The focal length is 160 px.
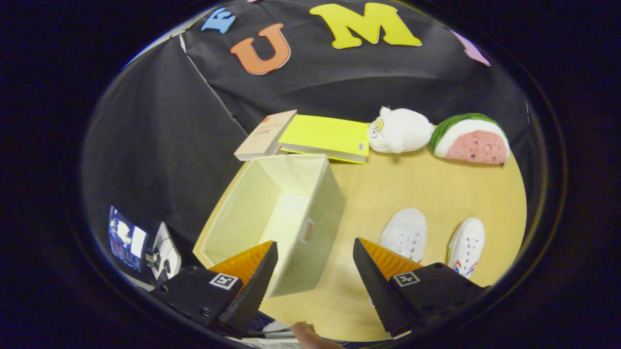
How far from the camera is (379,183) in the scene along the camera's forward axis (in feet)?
1.269

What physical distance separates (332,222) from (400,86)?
58.7cm

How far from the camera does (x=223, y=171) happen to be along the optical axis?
86.7cm

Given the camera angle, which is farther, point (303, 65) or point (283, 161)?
point (303, 65)

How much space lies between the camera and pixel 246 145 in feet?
1.635

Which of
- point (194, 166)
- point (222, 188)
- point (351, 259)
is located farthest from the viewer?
point (222, 188)

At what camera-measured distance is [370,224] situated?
1.064ft

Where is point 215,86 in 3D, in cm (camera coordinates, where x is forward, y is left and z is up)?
(60.1, 58.2, 61.7)

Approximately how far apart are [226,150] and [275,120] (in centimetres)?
49.1

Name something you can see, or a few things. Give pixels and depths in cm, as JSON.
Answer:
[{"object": "box", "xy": [317, 220], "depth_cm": 24.9}]

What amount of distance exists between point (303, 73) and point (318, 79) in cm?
7.0

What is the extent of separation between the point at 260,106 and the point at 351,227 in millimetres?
769

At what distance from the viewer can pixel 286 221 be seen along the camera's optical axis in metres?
0.391

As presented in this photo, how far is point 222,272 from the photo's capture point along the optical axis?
7.2cm

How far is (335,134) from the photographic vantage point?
459 millimetres

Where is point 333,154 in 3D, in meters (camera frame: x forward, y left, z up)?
(0.437, -0.051, 0.078)

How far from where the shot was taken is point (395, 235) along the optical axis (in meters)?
0.247

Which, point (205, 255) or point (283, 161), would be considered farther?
point (283, 161)
